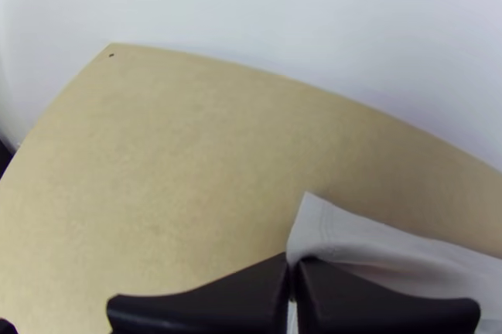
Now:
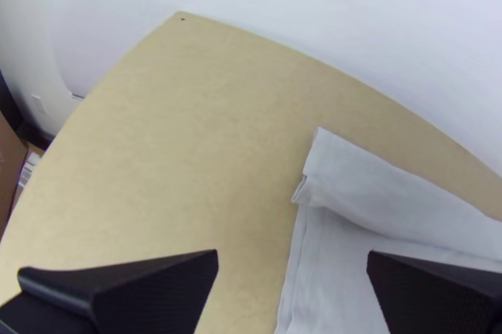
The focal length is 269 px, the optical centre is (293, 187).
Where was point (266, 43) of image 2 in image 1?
[222, 69]
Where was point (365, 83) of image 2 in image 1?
[383, 110]
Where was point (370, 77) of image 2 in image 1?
[390, 100]
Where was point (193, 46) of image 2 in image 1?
[112, 95]
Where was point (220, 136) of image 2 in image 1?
[133, 264]
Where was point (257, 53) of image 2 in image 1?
[205, 89]
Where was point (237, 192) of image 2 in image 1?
out of view
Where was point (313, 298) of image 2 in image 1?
out of view
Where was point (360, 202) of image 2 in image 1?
out of view
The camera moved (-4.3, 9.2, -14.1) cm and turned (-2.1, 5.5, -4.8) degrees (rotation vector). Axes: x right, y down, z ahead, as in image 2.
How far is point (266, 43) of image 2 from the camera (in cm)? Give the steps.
In image 1: (222, 69)
Lens distortion: too large to triangulate
Depth by eye ≈ 38.1 cm
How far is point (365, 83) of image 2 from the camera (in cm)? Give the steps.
In image 1: (383, 110)
Lens distortion: too large to triangulate
Depth by eye ≈ 44.0 cm
